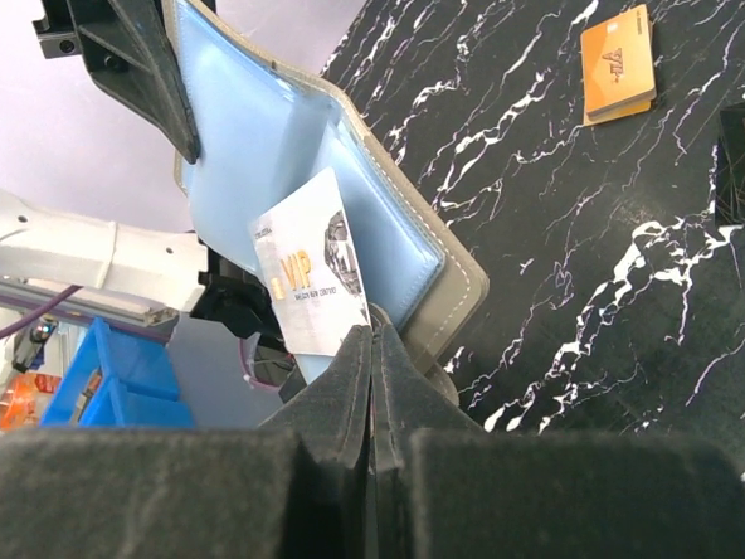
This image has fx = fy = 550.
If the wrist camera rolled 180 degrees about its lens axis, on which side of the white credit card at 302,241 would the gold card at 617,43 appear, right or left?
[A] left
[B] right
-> [A]
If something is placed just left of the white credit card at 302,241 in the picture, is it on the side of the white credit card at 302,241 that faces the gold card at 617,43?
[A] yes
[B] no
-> [B]
